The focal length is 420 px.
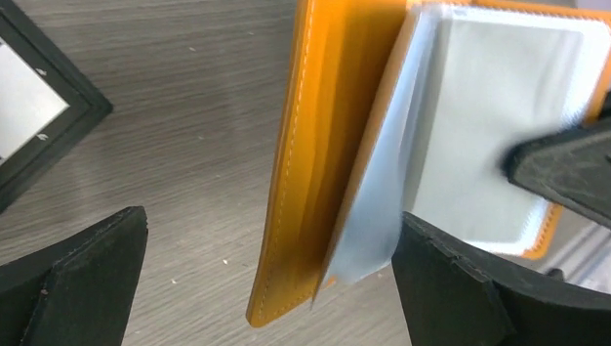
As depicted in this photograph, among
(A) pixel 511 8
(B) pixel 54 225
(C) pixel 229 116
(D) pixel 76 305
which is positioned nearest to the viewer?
(D) pixel 76 305

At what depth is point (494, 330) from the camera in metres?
0.081

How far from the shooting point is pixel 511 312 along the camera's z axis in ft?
0.249

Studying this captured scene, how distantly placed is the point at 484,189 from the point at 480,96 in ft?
0.123

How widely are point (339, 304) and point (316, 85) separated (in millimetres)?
238

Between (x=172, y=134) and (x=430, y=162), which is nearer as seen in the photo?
(x=430, y=162)

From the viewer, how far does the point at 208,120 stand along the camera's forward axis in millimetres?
254

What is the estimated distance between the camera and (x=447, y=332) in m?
0.102

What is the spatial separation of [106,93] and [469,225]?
18.7 centimetres

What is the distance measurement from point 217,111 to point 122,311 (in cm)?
15.6

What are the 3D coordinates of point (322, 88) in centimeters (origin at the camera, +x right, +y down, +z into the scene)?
(0.5, -2.5, 12.3)

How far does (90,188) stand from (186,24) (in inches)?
4.31

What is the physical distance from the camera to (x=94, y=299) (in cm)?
10.3

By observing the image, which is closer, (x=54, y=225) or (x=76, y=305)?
(x=76, y=305)

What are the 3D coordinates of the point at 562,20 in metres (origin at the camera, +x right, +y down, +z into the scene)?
(0.089, -0.053, 0.151)

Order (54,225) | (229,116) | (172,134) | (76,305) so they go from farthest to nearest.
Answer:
(229,116), (172,134), (54,225), (76,305)

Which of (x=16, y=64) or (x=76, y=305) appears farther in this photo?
(x=16, y=64)

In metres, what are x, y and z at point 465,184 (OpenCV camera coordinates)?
(0.061, 0.004, 0.166)

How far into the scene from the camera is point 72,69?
0.613 ft

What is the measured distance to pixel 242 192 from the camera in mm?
269

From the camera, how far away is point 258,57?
276mm

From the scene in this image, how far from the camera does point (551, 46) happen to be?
15.2 centimetres

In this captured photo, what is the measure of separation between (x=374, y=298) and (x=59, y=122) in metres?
0.265
